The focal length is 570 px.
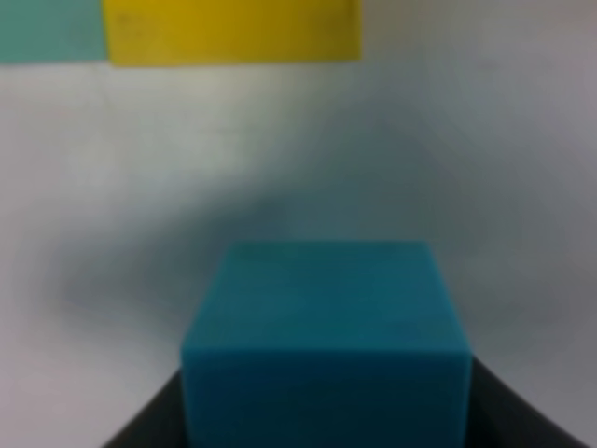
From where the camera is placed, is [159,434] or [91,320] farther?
[91,320]

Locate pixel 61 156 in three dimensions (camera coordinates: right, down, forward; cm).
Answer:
(-6.3, -1.8, 15.2)

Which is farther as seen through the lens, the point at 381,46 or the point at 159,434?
the point at 381,46

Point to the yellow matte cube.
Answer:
(230, 30)

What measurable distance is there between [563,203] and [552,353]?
1.71 inches

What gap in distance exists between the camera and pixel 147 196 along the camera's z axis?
0.154 m

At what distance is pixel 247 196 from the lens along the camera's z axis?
6.05 inches

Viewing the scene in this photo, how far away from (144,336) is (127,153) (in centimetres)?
5.2

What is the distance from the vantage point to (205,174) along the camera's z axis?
0.153m

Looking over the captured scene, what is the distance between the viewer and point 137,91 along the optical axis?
0.485ft

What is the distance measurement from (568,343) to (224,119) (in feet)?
0.374

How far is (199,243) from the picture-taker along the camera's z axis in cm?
15.7

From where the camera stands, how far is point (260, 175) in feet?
0.498

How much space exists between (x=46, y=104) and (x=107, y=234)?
0.122 ft

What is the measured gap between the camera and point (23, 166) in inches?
6.00

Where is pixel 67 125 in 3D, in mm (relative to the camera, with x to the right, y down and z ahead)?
(-61, -26, 150)

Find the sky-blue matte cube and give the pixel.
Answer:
[324, 336]

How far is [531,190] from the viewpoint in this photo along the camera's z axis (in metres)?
0.151
